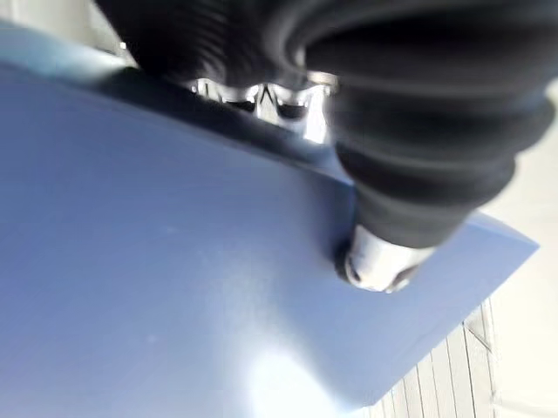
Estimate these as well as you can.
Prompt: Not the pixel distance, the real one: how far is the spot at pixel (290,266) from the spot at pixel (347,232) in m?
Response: 0.025

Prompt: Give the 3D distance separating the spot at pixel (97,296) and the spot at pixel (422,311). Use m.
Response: 0.163

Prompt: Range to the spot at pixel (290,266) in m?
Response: 0.100

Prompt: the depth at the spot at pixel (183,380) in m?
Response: 0.122

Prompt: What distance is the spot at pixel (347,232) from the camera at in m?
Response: 0.100

